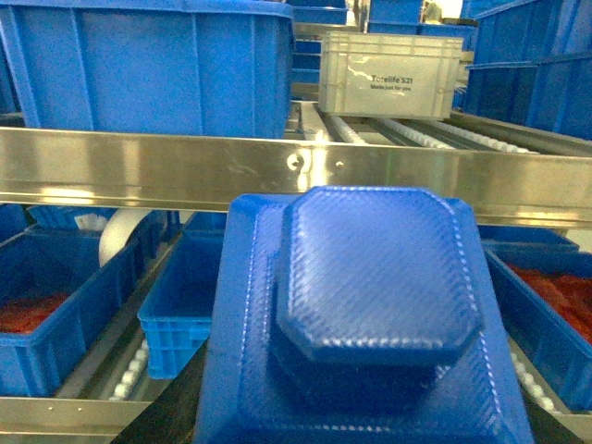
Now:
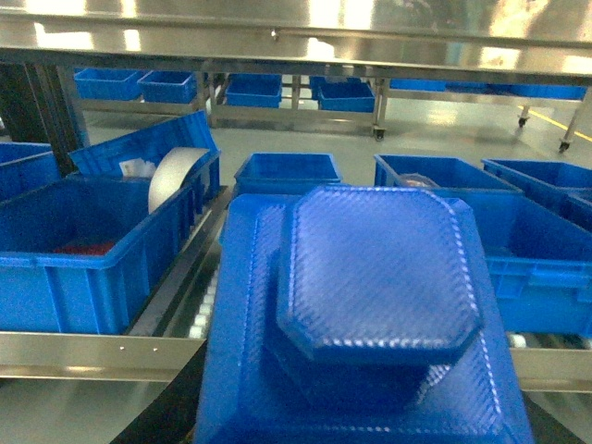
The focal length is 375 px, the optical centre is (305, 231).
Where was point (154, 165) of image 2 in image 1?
[106, 219]
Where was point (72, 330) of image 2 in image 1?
[6, 394]
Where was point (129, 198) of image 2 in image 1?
[81, 252]
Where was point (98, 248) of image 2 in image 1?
[47, 302]
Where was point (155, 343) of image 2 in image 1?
[81, 404]
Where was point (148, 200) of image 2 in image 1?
[98, 253]
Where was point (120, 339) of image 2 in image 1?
[49, 401]
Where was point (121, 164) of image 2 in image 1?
[76, 218]
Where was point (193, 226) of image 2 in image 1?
[144, 272]
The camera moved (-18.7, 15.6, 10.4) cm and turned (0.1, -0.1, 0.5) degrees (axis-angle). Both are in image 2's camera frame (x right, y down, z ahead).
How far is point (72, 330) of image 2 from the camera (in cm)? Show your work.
In image 1: (6, 394)
Lens distortion: small
With the camera's turn undone = (6, 394) rotated by (-0.1, 0.1, -0.5) degrees = (8, 397)
Disparity in y = 397 − 330 = 67 px
Pixels from centre = 397 − 231 = 166 px
Depth = (focal length × move down − pixels from centre × move ahead) / disparity = (375 × 15.6 − 166 × 10.4) / 67 = (5850 − 1726.4) / 67 = 4123.6 / 67 = 61.5 cm
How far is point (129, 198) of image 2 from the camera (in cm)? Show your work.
In image 1: (81, 252)
Lens distortion: small
With the camera's turn undone = (81, 252) rotated by (-0.1, 0.1, -0.5) degrees = (82, 255)
Disparity in y = 255 − 198 = 57 px
Pixels from centre = 255 − 231 = 24 px
Depth = (focal length × move down − pixels from centre × move ahead) / disparity = (375 × 15.6 − 24 × 10.4) / 57 = (5850 − 249.6) / 57 = 5600.4 / 57 = 98.3 cm
